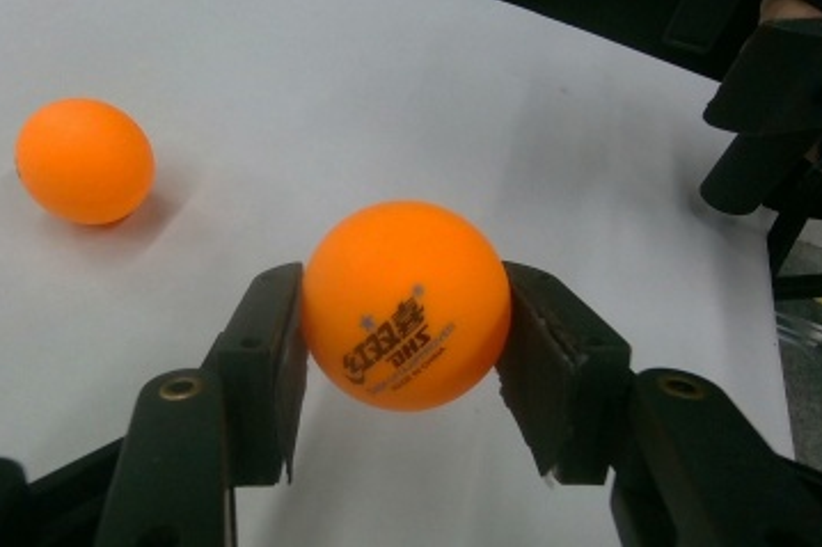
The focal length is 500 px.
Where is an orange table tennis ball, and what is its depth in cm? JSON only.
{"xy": [404, 282], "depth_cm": 6.9}
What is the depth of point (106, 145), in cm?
14.9
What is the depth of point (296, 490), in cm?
13.4
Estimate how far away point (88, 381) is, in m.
0.141
